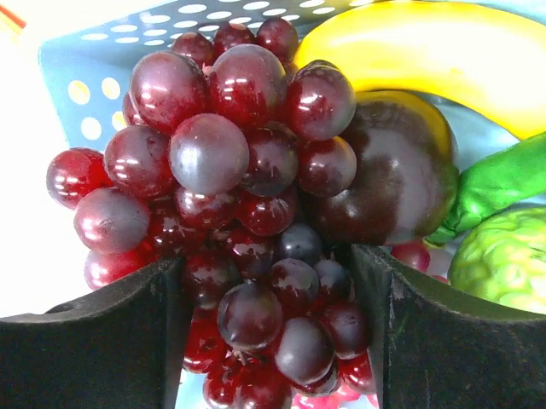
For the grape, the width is two centimetres.
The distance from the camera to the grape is nine centimetres.
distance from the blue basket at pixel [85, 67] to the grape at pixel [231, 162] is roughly nine centimetres
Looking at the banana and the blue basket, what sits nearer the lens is the banana.
